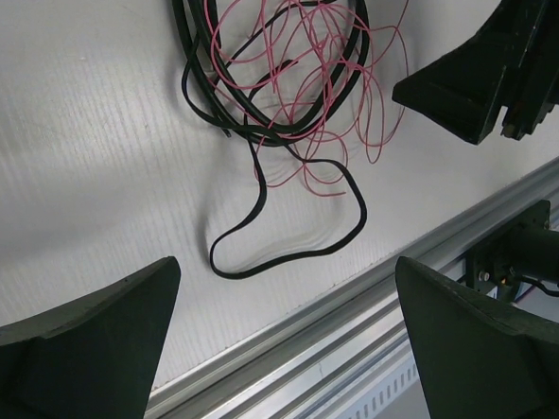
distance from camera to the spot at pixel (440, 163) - 0.357 meters
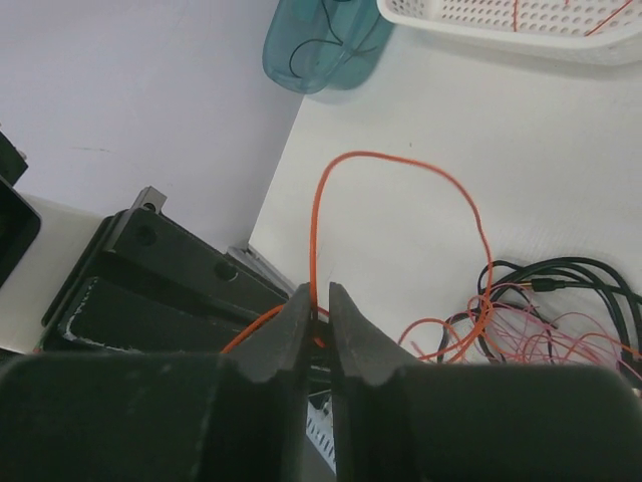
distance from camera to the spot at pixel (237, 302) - 0.156 meters
